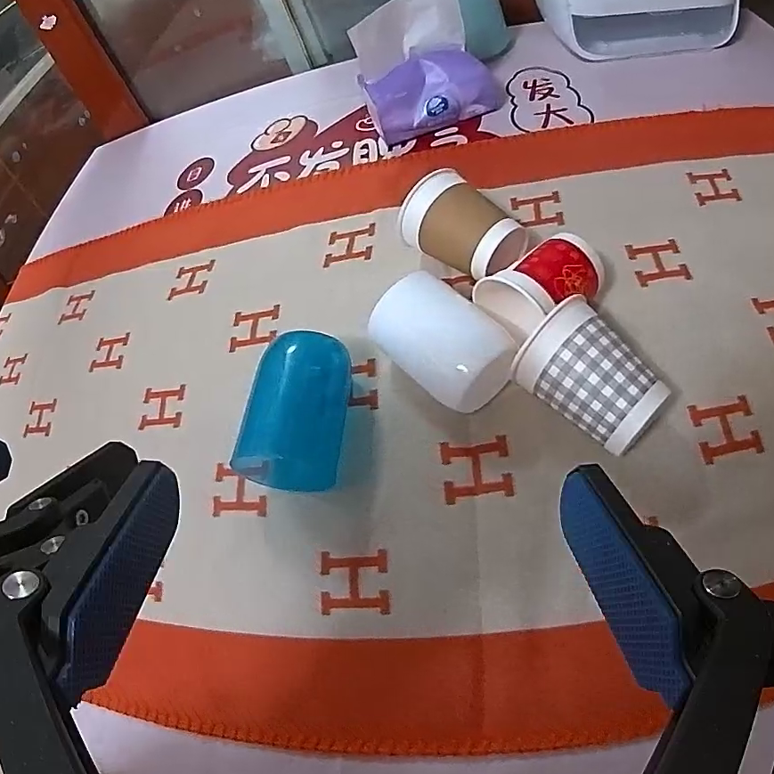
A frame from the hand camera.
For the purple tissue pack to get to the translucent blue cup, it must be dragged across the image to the left.
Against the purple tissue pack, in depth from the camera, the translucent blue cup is closer.
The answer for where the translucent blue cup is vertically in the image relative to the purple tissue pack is down.
